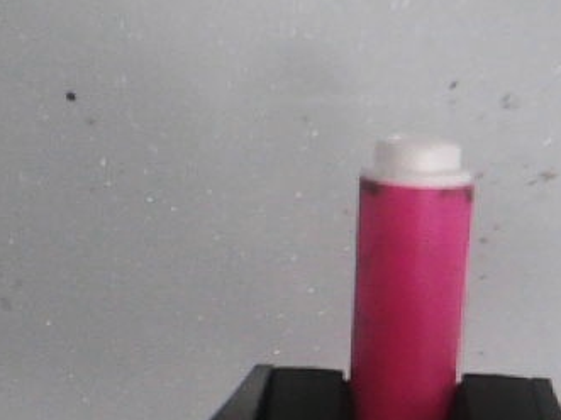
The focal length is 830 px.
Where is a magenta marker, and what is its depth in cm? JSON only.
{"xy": [419, 190], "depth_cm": 10.0}
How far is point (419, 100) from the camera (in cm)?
14.6
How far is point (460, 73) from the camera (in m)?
0.14
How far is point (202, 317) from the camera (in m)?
0.15
